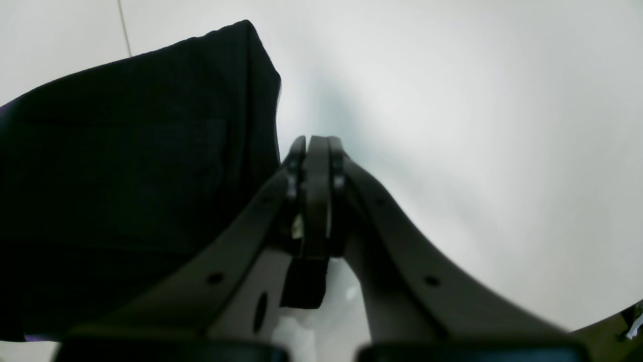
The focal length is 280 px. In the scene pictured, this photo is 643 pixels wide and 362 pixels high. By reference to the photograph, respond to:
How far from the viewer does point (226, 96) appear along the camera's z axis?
20.6cm

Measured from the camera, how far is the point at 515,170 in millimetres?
222

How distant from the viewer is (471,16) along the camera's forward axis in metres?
0.216

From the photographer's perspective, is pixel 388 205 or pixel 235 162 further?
pixel 235 162

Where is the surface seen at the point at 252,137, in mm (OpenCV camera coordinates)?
(-52, -33, 207)

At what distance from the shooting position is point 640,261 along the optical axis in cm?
22.9

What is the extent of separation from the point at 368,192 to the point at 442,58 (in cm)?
18.1

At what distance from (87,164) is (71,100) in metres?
0.049

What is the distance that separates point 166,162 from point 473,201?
24.3 centimetres

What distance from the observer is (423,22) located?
8.46 inches

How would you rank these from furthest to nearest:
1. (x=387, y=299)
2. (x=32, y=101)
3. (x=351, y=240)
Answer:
(x=32, y=101) > (x=351, y=240) > (x=387, y=299)

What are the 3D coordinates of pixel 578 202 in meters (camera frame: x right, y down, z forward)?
(0.212, 0.018, 0.225)

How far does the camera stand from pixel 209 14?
0.209 metres

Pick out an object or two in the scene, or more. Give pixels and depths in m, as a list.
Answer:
- T-shirt [151,151]: 0.207 m

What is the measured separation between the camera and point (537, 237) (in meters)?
0.225

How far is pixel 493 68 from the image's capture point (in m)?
0.217

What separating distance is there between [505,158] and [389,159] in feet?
0.309
